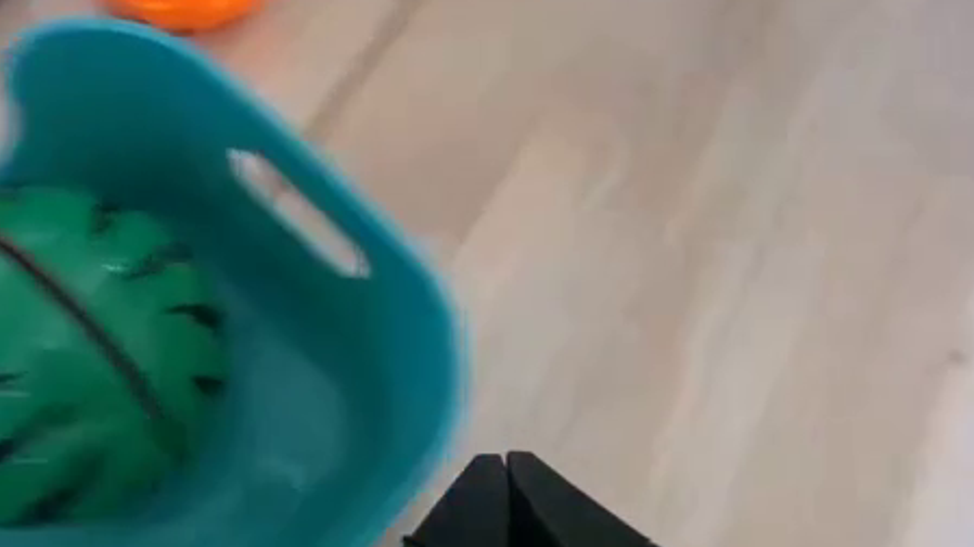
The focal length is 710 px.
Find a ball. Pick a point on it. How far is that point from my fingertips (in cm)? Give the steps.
Where the fingertips would meet: pixel (500, 480), depth ~ 10.9 cm
Ball: pixel (35, 357), depth ~ 11.2 cm
Ahead = object depth - fingertip depth = 11.2 - 10.9 = 0.3 cm
Right of the fingertips ~ -7.4 cm
Down from the fingertips ~ -1.9 cm
Total distance = sqrt(ahead**2 + right**2 + down**2) = sqrt(0.3**2 + (-7.4)**2 + (-1.9)**2) = 7.6 cm
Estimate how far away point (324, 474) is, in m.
0.160
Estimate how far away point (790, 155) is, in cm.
20.5
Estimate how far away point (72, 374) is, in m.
0.115
